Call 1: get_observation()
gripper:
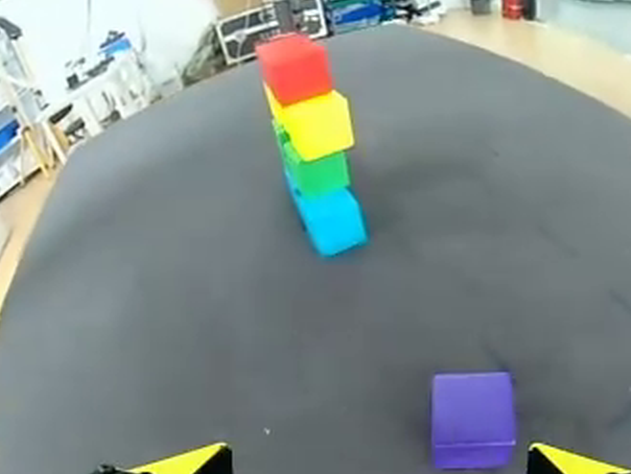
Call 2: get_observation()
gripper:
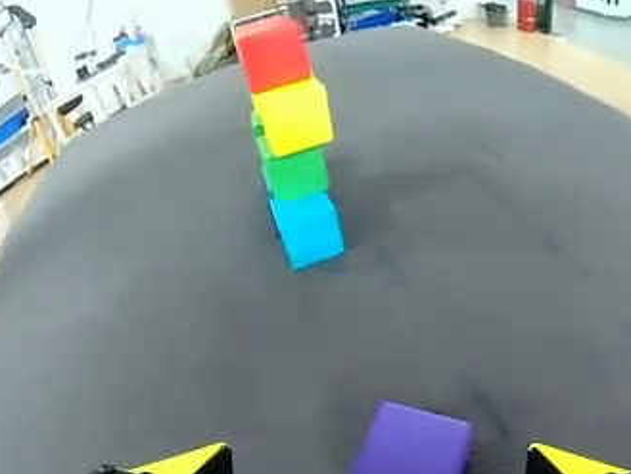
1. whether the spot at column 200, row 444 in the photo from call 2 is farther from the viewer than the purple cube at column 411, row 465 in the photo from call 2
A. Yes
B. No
A
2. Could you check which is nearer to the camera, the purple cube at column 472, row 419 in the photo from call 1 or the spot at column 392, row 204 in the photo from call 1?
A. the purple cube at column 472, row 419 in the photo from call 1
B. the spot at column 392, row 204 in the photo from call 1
A
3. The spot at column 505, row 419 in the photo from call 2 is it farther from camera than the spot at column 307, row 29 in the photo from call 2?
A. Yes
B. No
B
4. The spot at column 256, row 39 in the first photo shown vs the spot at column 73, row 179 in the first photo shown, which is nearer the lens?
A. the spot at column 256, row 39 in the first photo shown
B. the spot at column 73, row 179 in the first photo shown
B
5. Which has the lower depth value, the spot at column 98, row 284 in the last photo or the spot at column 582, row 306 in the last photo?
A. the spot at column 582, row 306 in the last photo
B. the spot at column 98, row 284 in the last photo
A
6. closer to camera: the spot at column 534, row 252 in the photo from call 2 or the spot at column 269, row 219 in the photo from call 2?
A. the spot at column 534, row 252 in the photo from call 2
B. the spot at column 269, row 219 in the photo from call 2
A
